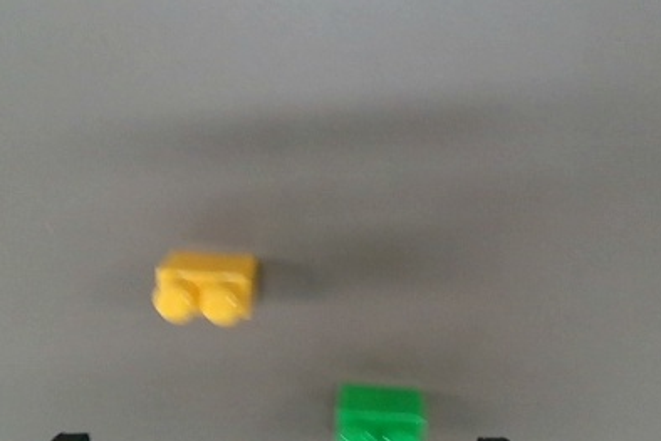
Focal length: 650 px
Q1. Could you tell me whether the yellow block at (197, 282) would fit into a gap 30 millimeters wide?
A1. no

